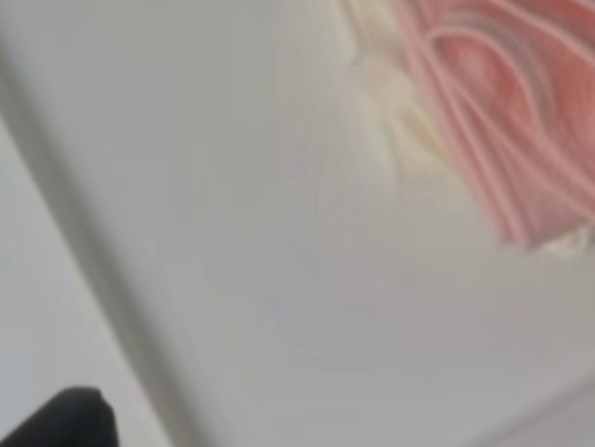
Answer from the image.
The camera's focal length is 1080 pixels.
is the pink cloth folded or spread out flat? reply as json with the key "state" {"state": "folded"}
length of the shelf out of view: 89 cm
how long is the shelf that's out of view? the shelf is 89 cm long.
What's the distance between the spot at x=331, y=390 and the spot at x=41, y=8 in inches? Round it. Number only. 7
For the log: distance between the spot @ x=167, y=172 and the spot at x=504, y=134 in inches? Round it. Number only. 5
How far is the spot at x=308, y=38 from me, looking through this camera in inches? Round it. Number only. 15
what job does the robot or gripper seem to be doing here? it seems to be handling or folding pieces of cloth.
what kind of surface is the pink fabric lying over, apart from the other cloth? a plain pale grey-white surface
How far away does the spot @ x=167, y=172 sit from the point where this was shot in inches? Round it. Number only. 15
